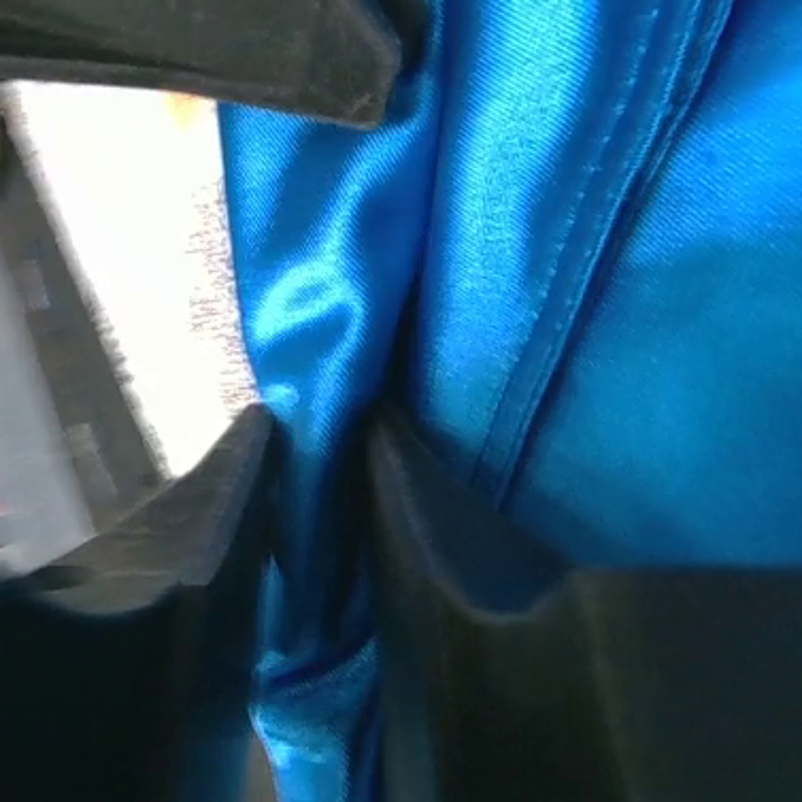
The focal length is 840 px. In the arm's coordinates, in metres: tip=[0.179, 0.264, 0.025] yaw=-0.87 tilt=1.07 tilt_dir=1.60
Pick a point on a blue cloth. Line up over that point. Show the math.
Blue cloth: at (660, 245)
Spot straight below the gripper: (380, 404)
Gap right in the image ≈ 0.057 m
Gap up in the image ≈ 0.041 m
Image right, in the arm's axes = (cos(yaw), sin(yaw)) = (cos(-0.87), sin(-0.87)) = (0.645, -0.764)
Image up, in the arm's axes = (-sin(yaw), cos(yaw)) = (0.764, 0.645)
Move = gap right × image right + gap up × image up = 0.057 × (0.645, -0.764) + 0.041 × (0.764, 0.645) = (0.068, -0.017) m
Goal = tip + move = (0.179, 0.264) + (0.068, -0.017) = (0.247, 0.247) m
Length of the move = √(0.068² + (-0.017)²) = 0.070 m
Lined up before moving (within 0.02 m)? 0.070 ≥ 0.02, so no
